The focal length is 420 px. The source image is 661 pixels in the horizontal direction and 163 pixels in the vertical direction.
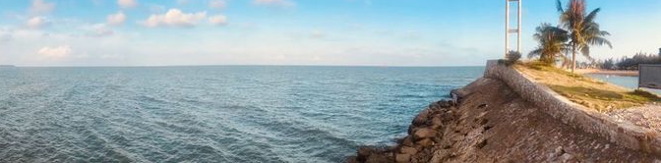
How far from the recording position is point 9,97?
52.8m

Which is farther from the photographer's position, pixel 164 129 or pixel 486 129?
pixel 164 129

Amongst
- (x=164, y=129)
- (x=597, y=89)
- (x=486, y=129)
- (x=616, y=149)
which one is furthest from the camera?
(x=164, y=129)

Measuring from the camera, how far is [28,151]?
878 inches

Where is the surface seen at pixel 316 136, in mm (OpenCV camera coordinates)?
(-802, 3309, 25583)

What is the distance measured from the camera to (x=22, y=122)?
3195cm

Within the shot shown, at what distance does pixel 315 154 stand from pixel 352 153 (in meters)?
1.88

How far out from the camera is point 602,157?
9.75m

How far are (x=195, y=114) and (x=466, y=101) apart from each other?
2199cm

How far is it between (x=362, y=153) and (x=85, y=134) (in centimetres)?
1834

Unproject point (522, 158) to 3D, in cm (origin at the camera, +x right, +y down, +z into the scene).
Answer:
(568, 226, 1228)

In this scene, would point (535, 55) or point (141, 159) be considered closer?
point (141, 159)

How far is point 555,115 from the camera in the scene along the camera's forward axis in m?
14.1

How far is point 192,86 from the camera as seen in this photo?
249 feet

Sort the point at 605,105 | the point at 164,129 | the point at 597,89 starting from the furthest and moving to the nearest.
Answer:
1. the point at 164,129
2. the point at 597,89
3. the point at 605,105

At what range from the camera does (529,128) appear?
14.6m

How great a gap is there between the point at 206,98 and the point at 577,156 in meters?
45.7

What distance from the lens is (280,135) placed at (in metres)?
26.4

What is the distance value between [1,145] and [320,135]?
1734cm

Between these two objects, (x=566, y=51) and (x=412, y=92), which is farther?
(x=412, y=92)

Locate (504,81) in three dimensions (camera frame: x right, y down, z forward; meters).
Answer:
(12.17, -0.06, 28.95)

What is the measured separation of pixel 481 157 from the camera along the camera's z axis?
14338mm

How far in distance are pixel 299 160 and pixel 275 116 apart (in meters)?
14.5
